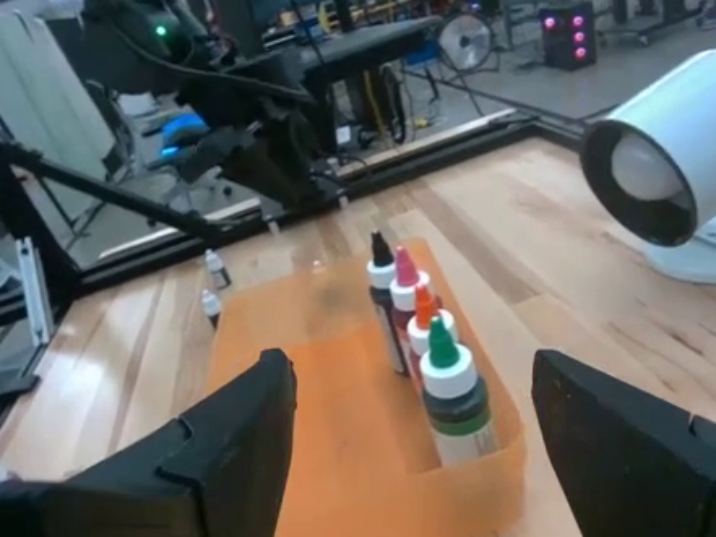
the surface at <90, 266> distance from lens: 80 centimeters.
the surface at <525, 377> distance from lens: 38 centimeters.
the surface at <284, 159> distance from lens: 55 centimeters.
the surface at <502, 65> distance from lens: 486 centimeters.
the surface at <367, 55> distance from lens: 126 centimeters.
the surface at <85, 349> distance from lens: 62 centimeters.
